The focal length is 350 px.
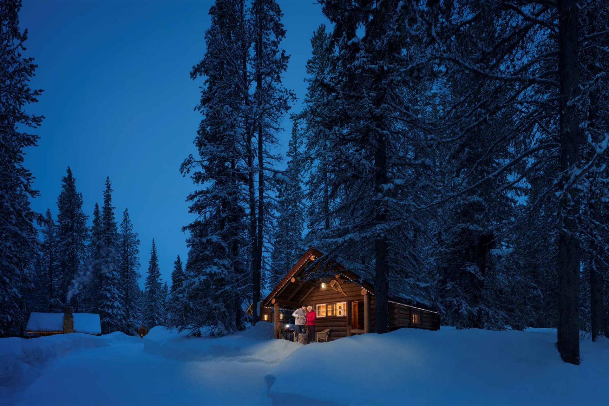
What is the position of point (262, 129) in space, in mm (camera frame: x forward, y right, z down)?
(22125, -2644, -4599)

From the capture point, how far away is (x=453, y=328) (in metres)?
20.7

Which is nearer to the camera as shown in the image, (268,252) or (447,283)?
(447,283)

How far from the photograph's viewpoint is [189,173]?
22.0 meters

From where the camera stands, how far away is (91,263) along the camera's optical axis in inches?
1544

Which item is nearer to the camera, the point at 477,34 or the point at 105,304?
the point at 477,34

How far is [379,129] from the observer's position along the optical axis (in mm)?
13047

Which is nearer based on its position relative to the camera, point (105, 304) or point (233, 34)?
point (233, 34)

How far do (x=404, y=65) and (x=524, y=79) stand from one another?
2903 millimetres

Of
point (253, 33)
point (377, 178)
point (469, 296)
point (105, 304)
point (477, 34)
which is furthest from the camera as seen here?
point (105, 304)

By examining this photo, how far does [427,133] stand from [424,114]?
180 cm

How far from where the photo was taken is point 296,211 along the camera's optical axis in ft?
47.9

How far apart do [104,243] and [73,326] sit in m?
10.3

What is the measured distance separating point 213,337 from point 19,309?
34.7ft

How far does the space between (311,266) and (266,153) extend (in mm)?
8667

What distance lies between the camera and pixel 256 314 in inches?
813

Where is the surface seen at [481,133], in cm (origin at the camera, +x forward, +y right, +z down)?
(1358, 684, -269)

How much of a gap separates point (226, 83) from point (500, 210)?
55.7 ft

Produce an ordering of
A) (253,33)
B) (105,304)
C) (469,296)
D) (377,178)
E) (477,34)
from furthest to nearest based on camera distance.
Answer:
(105,304)
(253,33)
(469,296)
(377,178)
(477,34)

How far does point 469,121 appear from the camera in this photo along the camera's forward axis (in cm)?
1030

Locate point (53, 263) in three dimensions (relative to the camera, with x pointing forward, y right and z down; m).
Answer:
(43.34, -30.98, 7.41)

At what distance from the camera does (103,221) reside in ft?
136

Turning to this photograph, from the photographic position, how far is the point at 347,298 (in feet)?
58.4
